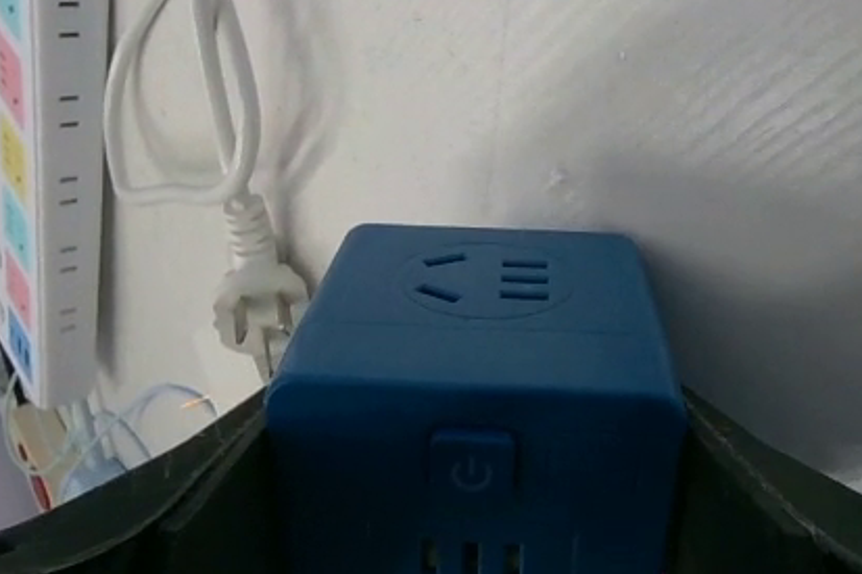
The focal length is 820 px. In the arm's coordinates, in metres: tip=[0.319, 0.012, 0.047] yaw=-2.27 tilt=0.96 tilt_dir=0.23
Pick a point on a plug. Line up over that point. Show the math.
Plug: at (476, 420)
Spot straight below the gripper: (620, 339)
Error right in the image ≈ 0.025 m (measured parallel to the ground, though from here the point appears left of the landing spot)
Error up in the image ≈ 0.014 m (measured parallel to the ground, though from here the point appears below the landing spot)
Image right, in the arm's axes = (cos(yaw), sin(yaw)) = (cos(-2.27), sin(-2.27)) = (-0.644, -0.765)
Image up, in the arm's axes = (-sin(yaw), cos(yaw)) = (0.765, -0.644)
Move = error right × image right + error up × image up = 0.025 × (-0.644, -0.765) + 0.014 × (0.765, -0.644) = (-0.005, -0.028) m
Target = tip + move = (0.319, 0.012) + (-0.005, -0.028) = (0.314, -0.016) m
Distance to move = √((-0.005)² + (-0.028)²) = 0.028 m
Lined up already (within 0.02 m)? 0.028 ≥ 0.02, so no
